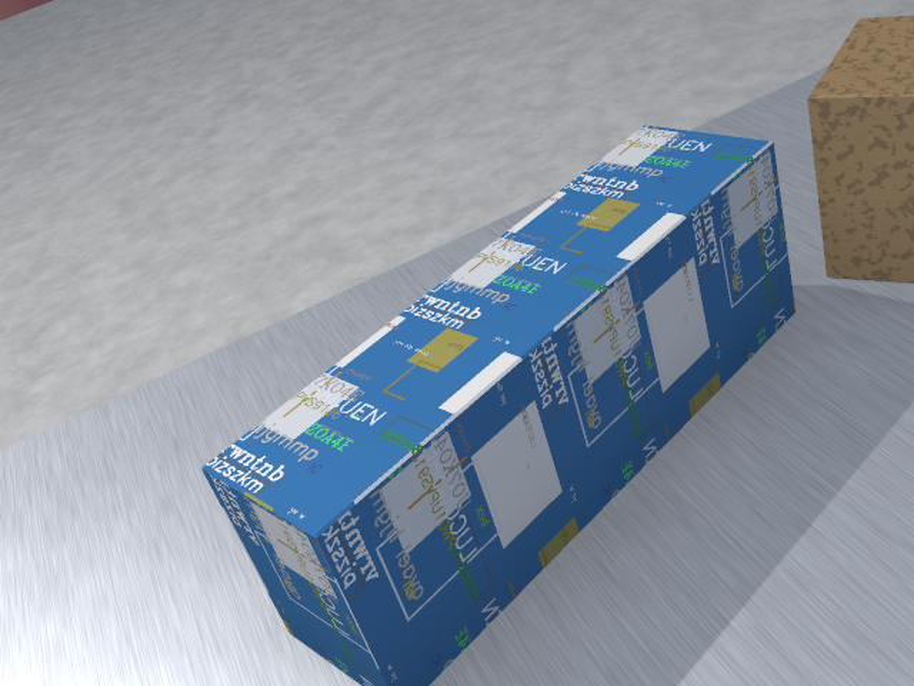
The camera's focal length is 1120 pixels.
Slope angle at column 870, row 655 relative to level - 0°
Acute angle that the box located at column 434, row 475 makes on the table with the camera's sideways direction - 45°
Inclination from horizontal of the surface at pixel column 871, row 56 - 0°
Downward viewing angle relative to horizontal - 33°
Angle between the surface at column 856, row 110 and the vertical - 0°
